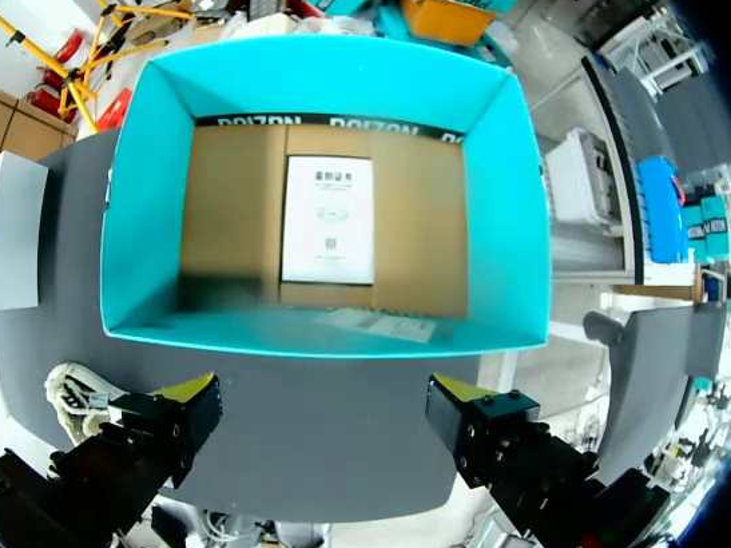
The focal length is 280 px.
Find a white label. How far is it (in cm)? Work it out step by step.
Position in the image: (328, 219)
Opposite edges: (284, 218), (373, 222)
Apparent size = √((373 − 284)² + (222 − 218)²) = 89 px
Physical size ≈ 11.2 cm
Depth = focal length × physical size ÷ apparent size = 280 × 11.2 ÷ 89 = 35.2 cm
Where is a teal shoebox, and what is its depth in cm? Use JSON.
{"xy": [139, 205], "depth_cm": 23.6}
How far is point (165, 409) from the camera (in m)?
0.065
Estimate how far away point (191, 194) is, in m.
0.339
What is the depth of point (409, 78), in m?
0.239
